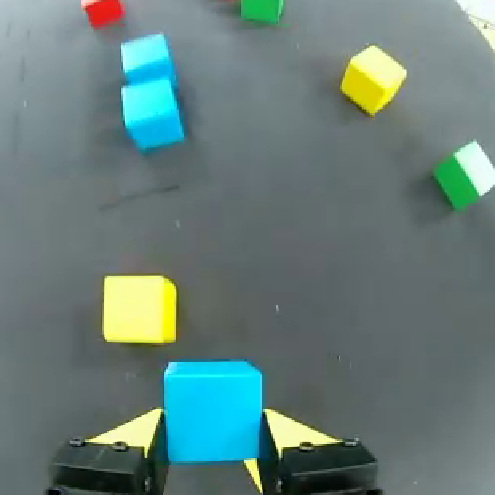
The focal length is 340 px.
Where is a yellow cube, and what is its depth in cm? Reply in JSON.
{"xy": [141, 308], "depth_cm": 15.9}
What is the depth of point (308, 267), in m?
0.184
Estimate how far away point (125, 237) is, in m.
0.194
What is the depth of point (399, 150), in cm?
18.6
